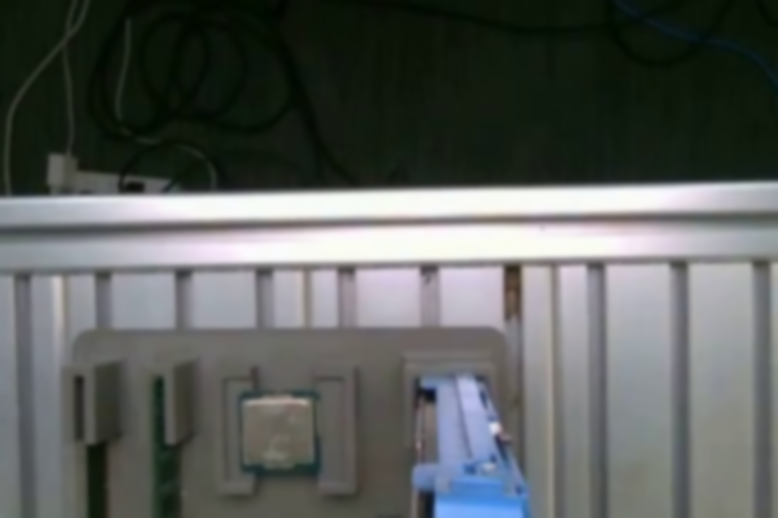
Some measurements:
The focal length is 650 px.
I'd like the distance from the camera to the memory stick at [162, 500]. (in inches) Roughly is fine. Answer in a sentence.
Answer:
By my estimate, the memory stick at [162, 500] is 11 inches from the camera.
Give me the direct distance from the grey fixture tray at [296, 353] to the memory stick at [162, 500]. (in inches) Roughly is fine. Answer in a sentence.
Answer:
The distance separating the grey fixture tray at [296, 353] and the memory stick at [162, 500] is roughly 3 inches.
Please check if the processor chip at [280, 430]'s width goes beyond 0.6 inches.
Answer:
yes
